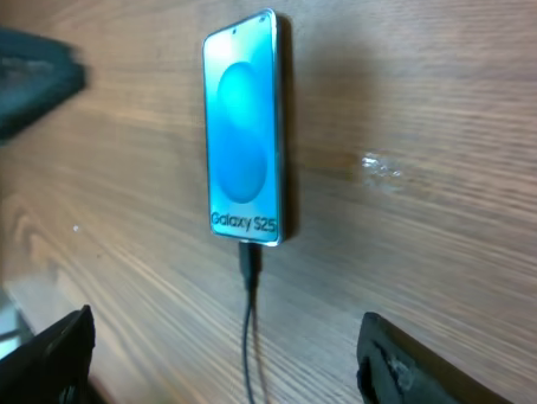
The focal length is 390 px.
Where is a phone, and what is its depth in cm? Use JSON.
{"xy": [241, 55], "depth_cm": 24.9}
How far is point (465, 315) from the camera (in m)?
0.173
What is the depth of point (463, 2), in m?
0.164
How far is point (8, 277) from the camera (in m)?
0.784
